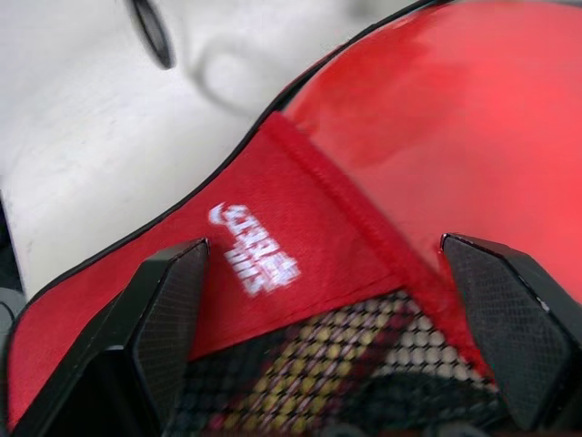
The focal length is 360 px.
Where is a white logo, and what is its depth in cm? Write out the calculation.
Pixel: (264, 268)
Edges: (228, 260), (269, 234)
Size in the image = √((269 - 228)² + (260 - 234)²) = 49 px
Real size ≈ 1.4 cm
Distance = focal length × real size / size in the image = 360 × 1.4 / 49 = 10.3 cm
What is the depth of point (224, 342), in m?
0.096
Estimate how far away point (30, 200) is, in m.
0.177
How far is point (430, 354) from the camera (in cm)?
9.3
